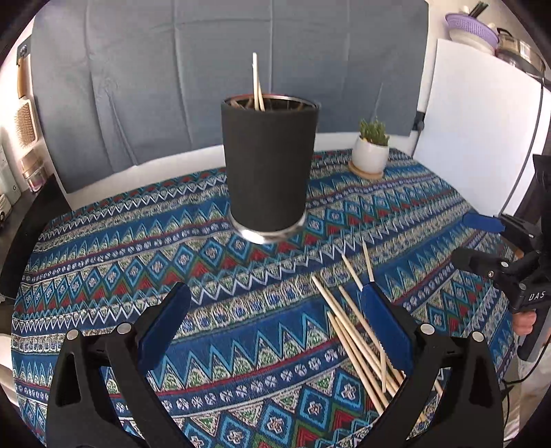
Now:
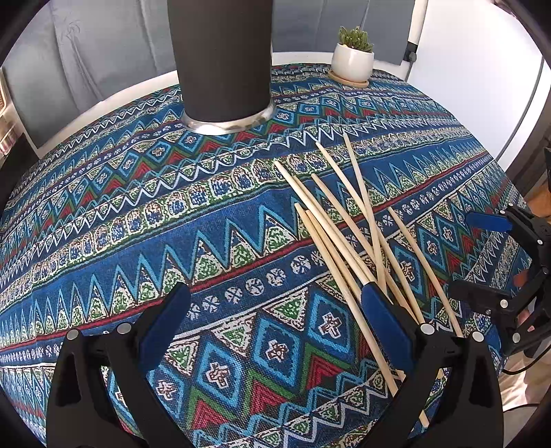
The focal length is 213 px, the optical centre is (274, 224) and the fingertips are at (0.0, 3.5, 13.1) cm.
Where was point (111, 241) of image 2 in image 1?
[182, 332]
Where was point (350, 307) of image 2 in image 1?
[361, 380]
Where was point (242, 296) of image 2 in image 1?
[292, 376]
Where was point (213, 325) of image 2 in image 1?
[272, 394]
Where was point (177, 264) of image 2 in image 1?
[243, 354]
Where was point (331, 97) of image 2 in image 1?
[353, 200]
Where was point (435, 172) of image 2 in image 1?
[433, 266]
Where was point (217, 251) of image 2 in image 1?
[273, 346]
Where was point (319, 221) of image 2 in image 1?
[343, 324]
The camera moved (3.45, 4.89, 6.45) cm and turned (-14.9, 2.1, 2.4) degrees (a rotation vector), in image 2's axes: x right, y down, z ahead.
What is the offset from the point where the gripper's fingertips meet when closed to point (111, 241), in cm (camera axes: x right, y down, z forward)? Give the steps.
Same point in image 1: (182, 332)
Lens distortion: too large to triangulate
Estimated depth ≈ 13.5 cm
Right of the camera ≈ -13.3 cm
Down from the camera ≈ 1.4 cm
From the fingertips = (right, down, depth) - fingertips = (-13.3, 1.4, 13.5) - (0.0, 3.5, 13.1) = (-13.3, -2.1, 0.4) cm
Is that point where the fingertips would close? no
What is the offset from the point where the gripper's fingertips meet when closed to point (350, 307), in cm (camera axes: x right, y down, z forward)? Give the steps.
Same point in image 1: (361, 380)
Lens distortion: too large to triangulate
Estimated depth ≈ 11.9 cm
Right of the camera ≈ 4.7 cm
Down from the camera ≈ 5.2 cm
From the fingertips = (right, down, depth) - fingertips = (4.7, 5.2, 11.9) - (0.0, 3.5, 13.1) = (4.7, 1.7, -1.2) cm
Is that point where the fingertips would close? maybe
